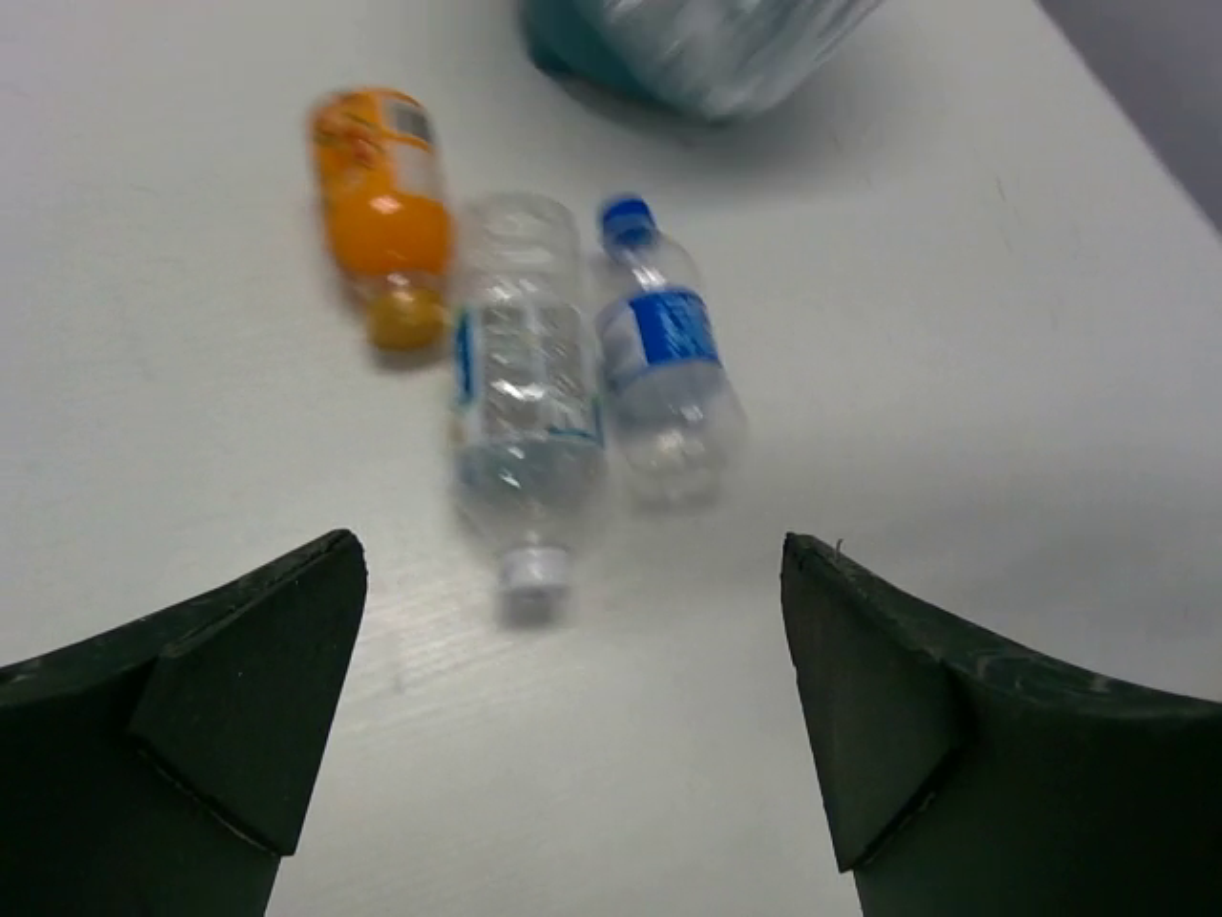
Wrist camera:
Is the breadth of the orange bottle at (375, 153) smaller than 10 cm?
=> yep
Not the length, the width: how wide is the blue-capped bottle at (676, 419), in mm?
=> 54 mm
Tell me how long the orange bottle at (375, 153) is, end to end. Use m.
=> 0.12 m
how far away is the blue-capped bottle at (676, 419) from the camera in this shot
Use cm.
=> 35 cm
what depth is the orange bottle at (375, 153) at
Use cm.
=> 35 cm
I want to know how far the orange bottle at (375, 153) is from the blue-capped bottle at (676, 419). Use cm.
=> 19 cm
